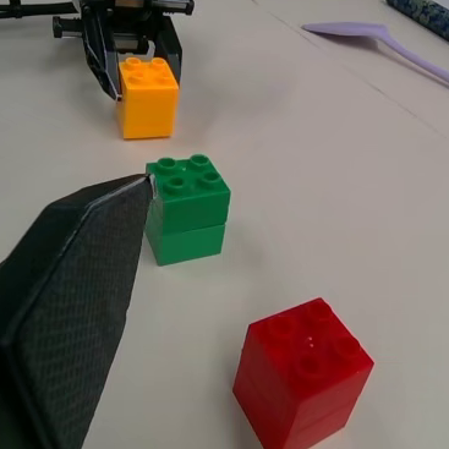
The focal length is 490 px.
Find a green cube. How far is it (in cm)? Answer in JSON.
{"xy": [192, 201], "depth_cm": 21.1}
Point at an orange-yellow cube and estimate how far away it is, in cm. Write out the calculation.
Pixel: (148, 85)
Endpoints: (147, 63), (147, 137)
Apparent size = 137 - 63 = 74 px
Real size: about 4.6 cm
Distance = focal length * real size / apparent size = 490 * 4.6 / 74 = 30.5 cm
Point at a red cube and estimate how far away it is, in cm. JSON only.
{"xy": [304, 371], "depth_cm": 14.7}
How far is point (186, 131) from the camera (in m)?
0.325
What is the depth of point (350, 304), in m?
0.227
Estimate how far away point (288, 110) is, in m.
0.387
